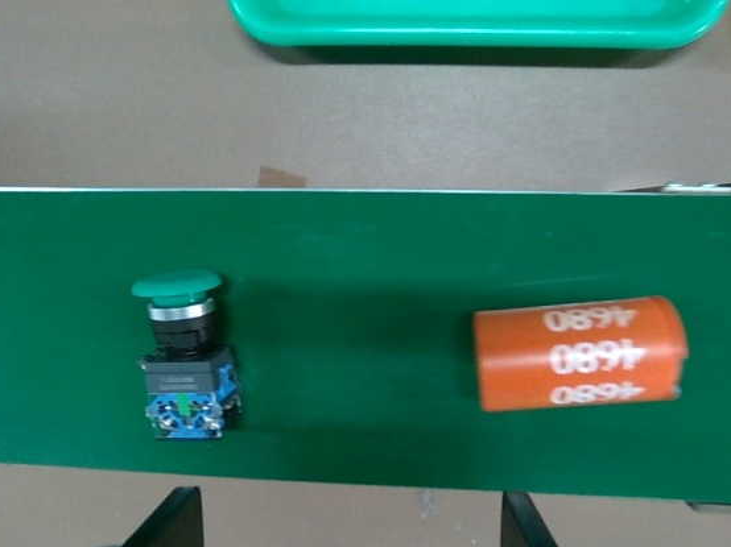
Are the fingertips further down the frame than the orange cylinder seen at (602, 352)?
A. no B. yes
B
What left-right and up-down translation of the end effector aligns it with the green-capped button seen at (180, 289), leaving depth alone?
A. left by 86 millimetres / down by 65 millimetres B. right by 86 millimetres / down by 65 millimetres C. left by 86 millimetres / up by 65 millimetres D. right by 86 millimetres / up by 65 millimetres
C
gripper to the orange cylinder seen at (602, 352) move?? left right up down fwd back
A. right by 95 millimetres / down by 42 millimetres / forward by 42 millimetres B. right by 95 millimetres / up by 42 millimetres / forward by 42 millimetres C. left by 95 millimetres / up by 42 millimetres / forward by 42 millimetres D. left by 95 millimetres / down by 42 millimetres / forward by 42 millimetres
B
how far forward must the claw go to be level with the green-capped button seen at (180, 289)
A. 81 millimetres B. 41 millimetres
A
